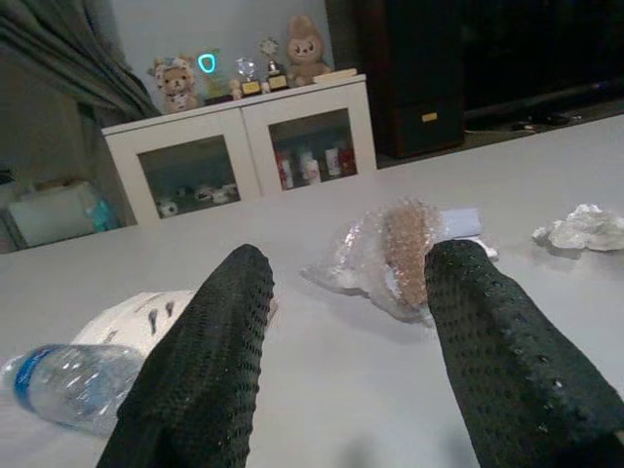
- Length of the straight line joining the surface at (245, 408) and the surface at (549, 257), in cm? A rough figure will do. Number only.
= 36
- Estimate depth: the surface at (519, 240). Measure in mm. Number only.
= 388
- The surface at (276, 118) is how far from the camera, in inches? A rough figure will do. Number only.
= 42
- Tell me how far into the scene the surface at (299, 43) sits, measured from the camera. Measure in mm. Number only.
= 1267
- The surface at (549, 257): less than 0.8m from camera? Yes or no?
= yes
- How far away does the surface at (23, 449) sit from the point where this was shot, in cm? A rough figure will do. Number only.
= 25
